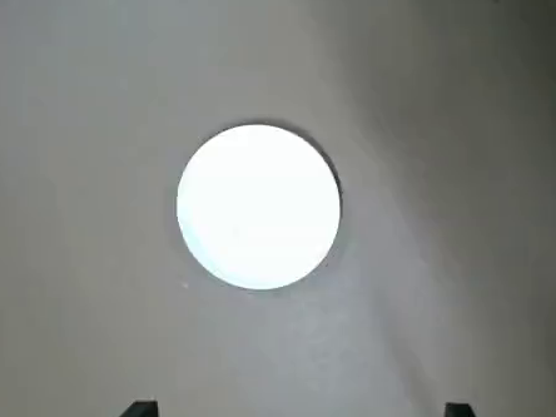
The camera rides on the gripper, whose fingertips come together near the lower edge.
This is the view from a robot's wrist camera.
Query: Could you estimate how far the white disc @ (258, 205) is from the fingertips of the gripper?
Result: Around 42.4 cm to the white disc @ (258, 205).
